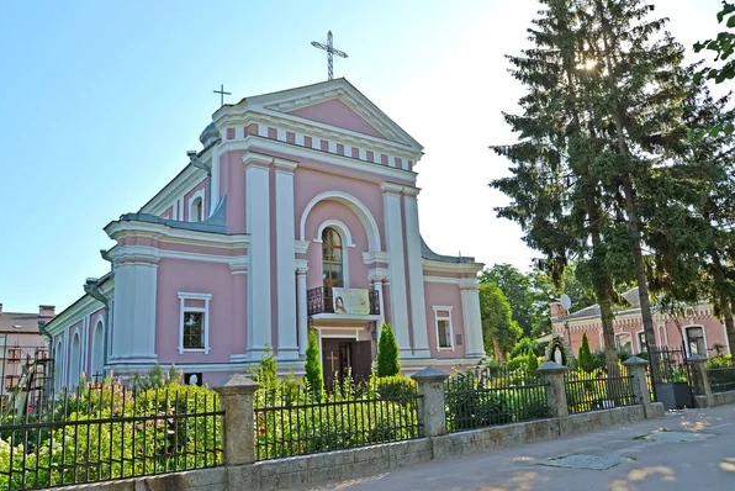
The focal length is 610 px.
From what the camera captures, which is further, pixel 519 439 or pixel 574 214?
pixel 574 214

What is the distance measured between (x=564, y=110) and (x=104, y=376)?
1682cm

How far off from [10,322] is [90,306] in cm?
3872

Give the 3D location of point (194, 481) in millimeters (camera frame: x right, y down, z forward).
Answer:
(-1979, 2697, 6996)

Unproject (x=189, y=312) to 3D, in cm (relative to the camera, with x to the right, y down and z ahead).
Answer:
(-523, 197, 1797)

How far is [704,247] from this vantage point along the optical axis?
1833 cm

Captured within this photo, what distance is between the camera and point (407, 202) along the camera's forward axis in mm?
23378

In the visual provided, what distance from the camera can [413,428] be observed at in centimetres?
956

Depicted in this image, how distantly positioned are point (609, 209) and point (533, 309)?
133 feet

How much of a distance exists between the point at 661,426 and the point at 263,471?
8.91 metres

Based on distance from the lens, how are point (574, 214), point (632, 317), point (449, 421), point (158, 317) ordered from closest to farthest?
point (449, 421)
point (158, 317)
point (574, 214)
point (632, 317)

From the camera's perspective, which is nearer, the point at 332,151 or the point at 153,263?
the point at 153,263

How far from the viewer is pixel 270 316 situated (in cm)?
1870

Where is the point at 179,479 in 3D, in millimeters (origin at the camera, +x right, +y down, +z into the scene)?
(-2115, 2628, 6890)

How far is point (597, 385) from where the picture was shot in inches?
520

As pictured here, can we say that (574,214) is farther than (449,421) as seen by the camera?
Yes

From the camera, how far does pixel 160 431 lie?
7932 mm

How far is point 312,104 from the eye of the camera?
844 inches

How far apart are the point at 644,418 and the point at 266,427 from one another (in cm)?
988

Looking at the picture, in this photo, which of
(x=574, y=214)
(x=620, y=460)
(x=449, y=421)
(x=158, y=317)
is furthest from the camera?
(x=574, y=214)

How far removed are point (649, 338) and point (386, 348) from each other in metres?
7.76

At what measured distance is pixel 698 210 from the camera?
18.9 m

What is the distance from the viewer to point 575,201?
66.1 feet
